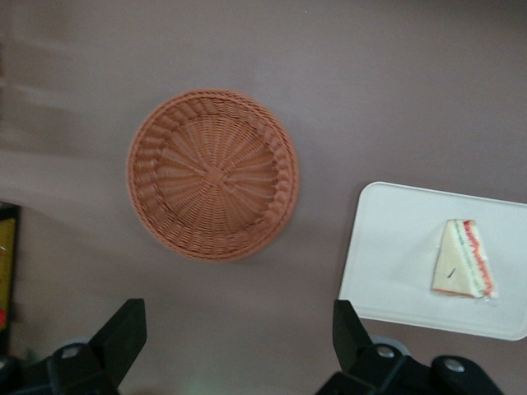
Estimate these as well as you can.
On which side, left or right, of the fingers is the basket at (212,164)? left
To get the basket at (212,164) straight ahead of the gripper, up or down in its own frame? up
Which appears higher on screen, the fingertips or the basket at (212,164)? the basket at (212,164)
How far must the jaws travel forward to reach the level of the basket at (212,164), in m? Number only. 0.425
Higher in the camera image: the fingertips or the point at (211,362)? the fingertips
